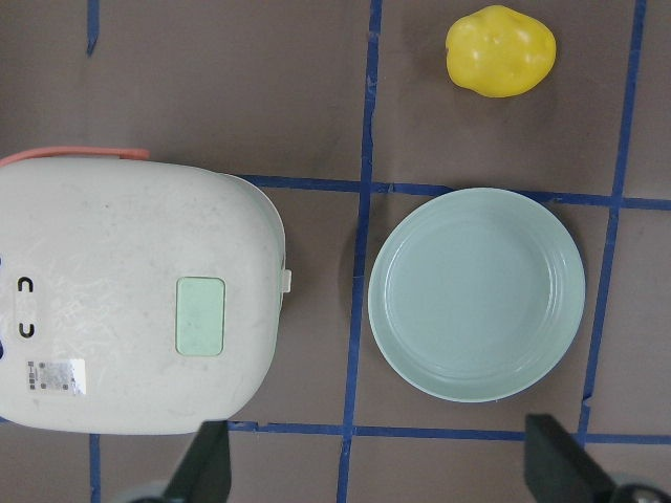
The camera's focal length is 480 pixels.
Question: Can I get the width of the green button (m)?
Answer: It measures about 0.026 m.

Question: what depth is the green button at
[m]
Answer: I'd say 0.268 m.

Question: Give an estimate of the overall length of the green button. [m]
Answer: I'd put the green button at 0.044 m.

